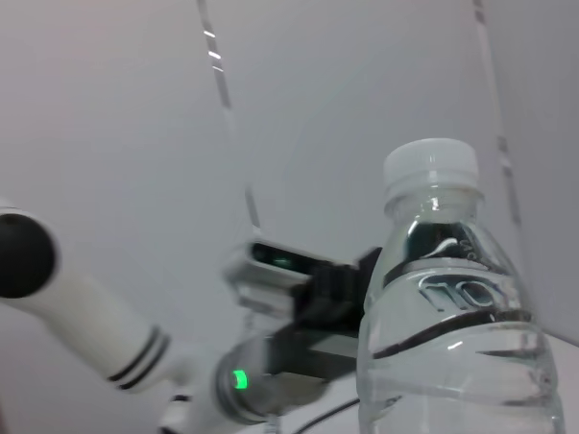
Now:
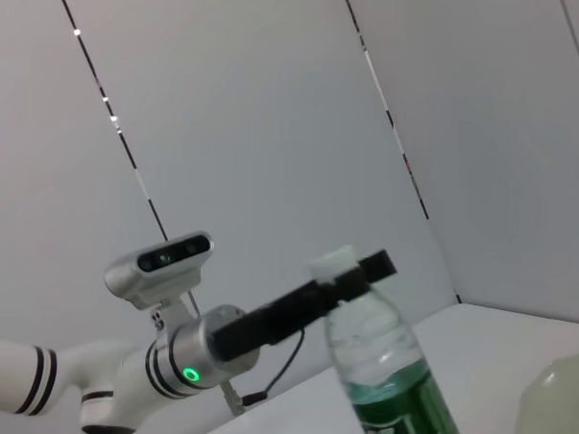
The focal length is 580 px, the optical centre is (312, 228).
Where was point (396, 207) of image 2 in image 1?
[495, 221]
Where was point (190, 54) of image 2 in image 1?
[318, 28]
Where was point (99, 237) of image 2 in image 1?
[197, 196]
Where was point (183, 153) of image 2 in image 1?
[292, 128]
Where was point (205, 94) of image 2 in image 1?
[325, 72]
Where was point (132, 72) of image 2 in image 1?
[258, 38]
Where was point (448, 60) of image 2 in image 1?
out of view
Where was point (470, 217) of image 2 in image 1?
[577, 249]
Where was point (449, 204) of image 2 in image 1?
[556, 231]
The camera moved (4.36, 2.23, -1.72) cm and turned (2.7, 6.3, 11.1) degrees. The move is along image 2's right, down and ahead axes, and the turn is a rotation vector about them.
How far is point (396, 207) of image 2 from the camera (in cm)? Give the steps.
In image 1: (495, 221)
Lens distortion: small
Corrected for the turn = (495, 221) rotated by (-2.7, -6.3, -11.1) degrees = (425, 220)
Parallax in x = 425 - 396 = 29 px
Pixels from centre = 425 - 312 = 113 px
Depth = (focal length · move right - pixels from centre · move ahead) / parallax = (580 · 4.36 - 113 · (-1.72)) / 29 = (2528.8 - (-194.36)) / 29 = 2723.16 / 29 = 93.9 cm
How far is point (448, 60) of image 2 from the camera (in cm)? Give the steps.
In image 1: out of view, so can't triangulate
Estimated depth ≈ 73.2 cm
